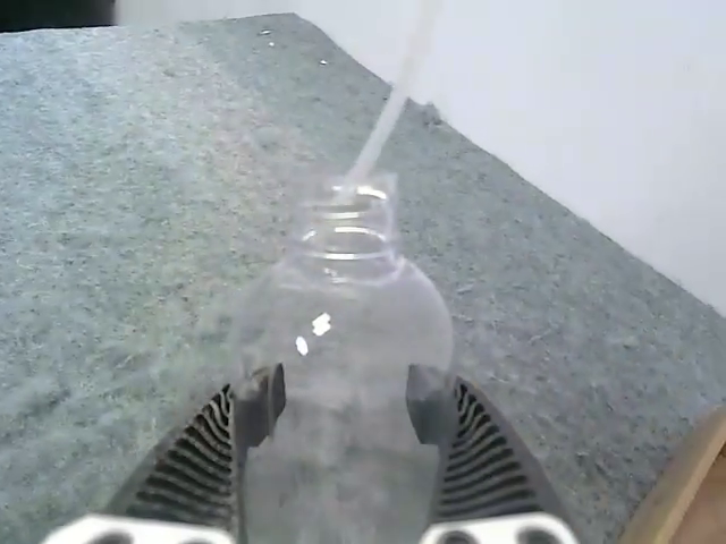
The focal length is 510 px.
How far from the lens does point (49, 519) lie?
0.21m

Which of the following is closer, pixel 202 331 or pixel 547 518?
pixel 547 518

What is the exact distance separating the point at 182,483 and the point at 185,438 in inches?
0.42

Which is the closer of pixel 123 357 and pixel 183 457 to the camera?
pixel 183 457

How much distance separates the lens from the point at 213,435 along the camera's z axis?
0.323ft

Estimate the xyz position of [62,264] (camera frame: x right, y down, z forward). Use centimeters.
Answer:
(-18.2, -0.5, 30.2)

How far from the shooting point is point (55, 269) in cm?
29.9

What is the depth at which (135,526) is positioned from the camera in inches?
2.93

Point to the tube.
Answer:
[388, 119]

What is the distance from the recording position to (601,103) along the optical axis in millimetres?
444

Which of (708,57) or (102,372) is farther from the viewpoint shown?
(708,57)

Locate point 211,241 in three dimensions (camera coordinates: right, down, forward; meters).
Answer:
(-0.106, -0.020, 0.337)

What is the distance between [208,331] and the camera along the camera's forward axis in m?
0.29

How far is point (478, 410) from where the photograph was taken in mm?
108

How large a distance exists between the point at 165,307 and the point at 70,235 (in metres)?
0.08

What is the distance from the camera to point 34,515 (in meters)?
0.21

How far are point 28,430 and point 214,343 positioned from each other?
92mm

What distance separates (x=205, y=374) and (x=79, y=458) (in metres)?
0.07
